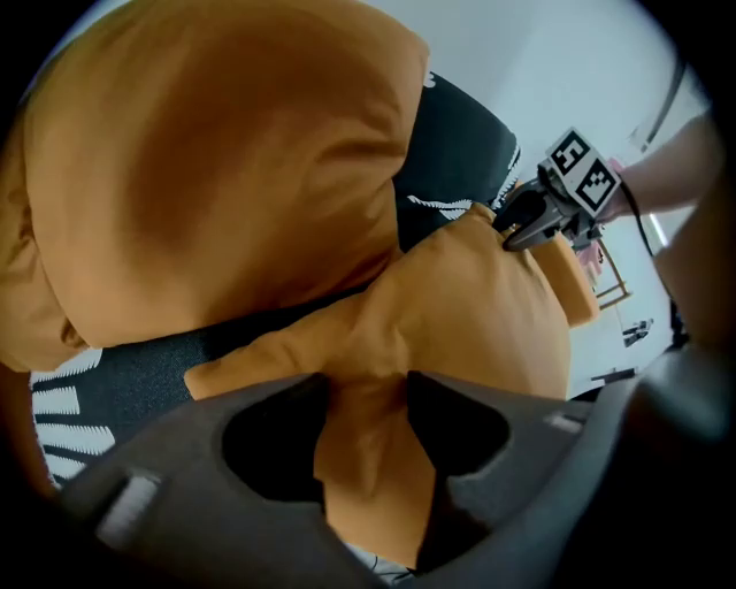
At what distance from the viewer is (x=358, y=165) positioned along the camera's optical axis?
0.457 feet

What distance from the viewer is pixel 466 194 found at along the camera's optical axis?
43.7 cm

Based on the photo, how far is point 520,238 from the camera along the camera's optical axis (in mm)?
198

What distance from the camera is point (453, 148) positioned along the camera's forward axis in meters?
0.306

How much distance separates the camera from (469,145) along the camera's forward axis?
1.015 ft

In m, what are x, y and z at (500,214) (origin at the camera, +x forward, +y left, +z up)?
(0.234, -0.224, 0.130)

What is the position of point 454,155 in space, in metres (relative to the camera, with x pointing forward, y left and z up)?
(0.323, -0.209, 0.324)

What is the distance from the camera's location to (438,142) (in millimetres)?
283

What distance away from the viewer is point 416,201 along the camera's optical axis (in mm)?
378

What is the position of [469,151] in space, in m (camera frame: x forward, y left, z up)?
(0.324, -0.257, 0.352)

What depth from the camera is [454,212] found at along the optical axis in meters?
0.447

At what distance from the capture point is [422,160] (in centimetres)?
30.8
